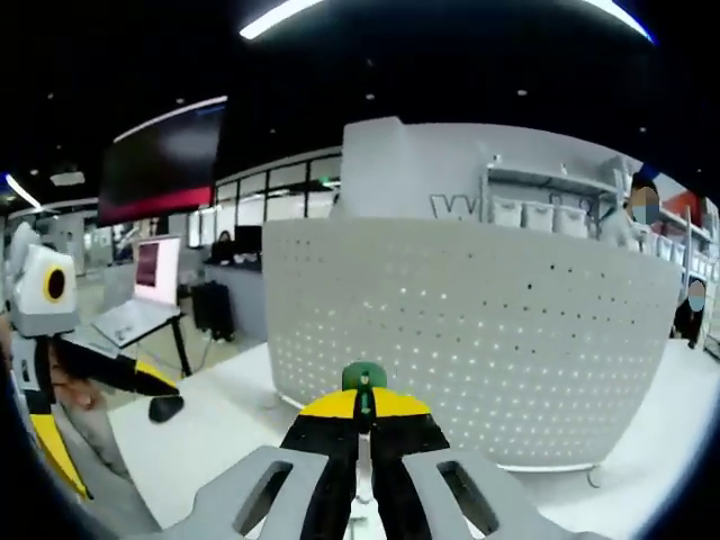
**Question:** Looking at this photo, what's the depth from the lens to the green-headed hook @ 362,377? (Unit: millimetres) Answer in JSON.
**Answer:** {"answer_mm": 119}

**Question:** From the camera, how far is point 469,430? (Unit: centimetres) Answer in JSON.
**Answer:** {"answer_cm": 27.7}

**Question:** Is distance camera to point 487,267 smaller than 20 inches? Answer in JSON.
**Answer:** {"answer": true}

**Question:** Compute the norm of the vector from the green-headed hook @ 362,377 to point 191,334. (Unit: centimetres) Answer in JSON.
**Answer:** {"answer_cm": 301.8}

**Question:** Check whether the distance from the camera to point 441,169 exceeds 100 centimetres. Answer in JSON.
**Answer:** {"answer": true}

